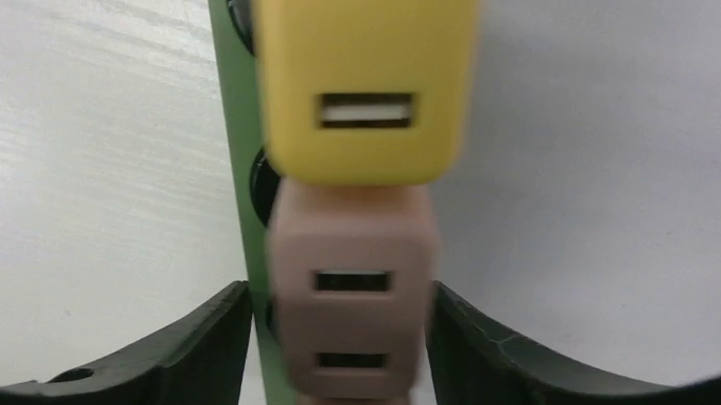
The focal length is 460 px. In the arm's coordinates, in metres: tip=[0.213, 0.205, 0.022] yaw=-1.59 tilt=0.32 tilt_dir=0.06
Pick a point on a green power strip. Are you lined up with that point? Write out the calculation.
Green power strip: pixel (254, 173)
Going straight down, the gripper lands at: (334, 288)
Gap right in the image ≈ -0.019 m
Gap up in the image ≈ 0.047 m
Image right, in the arm's axes = (cos(yaw), sin(yaw)) = (cos(-1.59), sin(-1.59)) = (-0.019, -1.000)
Image up, in the arm's axes = (-sin(yaw), cos(yaw)) = (1.000, -0.019)
Move = gap right × image right + gap up × image up = -0.019 × (-0.019, -1.000) + 0.047 × (1.000, -0.019) = (0.047, 0.018) m
Target = tip + move = (0.213, 0.205) + (0.047, 0.018) = (0.260, 0.223) m
Length of the move = √(0.047² + 0.018²) = 0.050 m
Lined up (within 0.02 m)? 0.050 ≥ 0.02, so no
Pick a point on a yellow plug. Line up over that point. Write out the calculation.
Yellow plug: pixel (365, 46)
Going straight down, the gripper lands at: (334, 288)
Gap right in the image ≈ 0.006 m
Gap up in the image ≈ 0.083 m
Image right, in the arm's axes = (cos(yaw), sin(yaw)) = (cos(-1.59), sin(-1.59)) = (-0.019, -1.000)
Image up, in the arm's axes = (-sin(yaw), cos(yaw)) = (1.000, -0.019)
Move = gap right × image right + gap up × image up = 0.006 × (-0.019, -1.000) + 0.083 × (1.000, -0.019) = (0.083, -0.008) m
Target = tip + move = (0.213, 0.205) + (0.083, -0.008) = (0.296, 0.197) m
Length of the move = √(0.083² + (-0.008)²) = 0.083 m
Already lined up (within 0.02 m)? 0.083 ≥ 0.02, so no
